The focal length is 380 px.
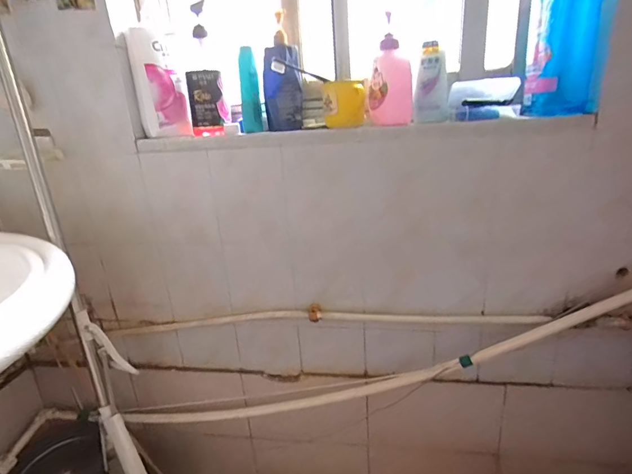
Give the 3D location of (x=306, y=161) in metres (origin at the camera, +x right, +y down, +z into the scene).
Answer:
(-0.019, -0.146, 0.745)

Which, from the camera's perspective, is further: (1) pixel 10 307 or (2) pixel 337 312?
(2) pixel 337 312

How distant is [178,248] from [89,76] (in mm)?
379

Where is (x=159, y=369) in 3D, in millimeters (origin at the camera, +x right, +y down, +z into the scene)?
(-386, 327, 947)

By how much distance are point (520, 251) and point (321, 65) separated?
57.1 cm

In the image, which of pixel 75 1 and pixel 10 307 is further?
pixel 75 1

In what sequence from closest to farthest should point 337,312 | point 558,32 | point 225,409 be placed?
point 558,32, point 337,312, point 225,409

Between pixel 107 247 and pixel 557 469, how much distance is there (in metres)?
1.121

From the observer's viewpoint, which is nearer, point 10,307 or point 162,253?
point 10,307

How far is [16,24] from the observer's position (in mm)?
727

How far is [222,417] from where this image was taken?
95.1cm

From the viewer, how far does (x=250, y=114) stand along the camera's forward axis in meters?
0.764

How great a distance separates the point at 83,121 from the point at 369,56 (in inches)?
22.93

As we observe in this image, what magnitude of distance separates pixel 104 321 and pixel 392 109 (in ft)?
2.699

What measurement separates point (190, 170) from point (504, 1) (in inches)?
26.73

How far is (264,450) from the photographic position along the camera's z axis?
1.004m

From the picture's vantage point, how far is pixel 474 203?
786mm

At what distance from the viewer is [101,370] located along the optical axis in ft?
2.549

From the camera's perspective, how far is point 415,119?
745 mm

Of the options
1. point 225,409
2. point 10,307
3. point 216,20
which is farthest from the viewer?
point 225,409

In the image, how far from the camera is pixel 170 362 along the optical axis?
949 millimetres

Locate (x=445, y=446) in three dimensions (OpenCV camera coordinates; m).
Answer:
(0.320, 0.518, 0.949)

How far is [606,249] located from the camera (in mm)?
759
